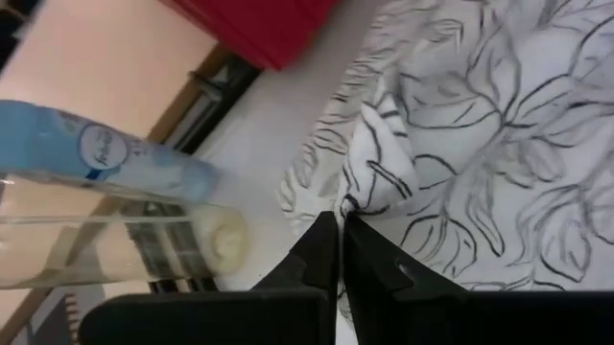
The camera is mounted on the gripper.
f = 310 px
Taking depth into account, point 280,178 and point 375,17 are 189 millimetres apart.
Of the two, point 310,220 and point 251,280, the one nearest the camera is point 310,220.
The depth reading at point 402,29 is 285 millimetres.
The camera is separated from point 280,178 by 328 millimetres.
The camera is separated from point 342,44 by 329 millimetres.
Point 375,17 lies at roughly 309 millimetres from the camera.
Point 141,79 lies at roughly 486 millimetres from the camera.
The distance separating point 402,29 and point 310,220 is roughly 195 millimetres.
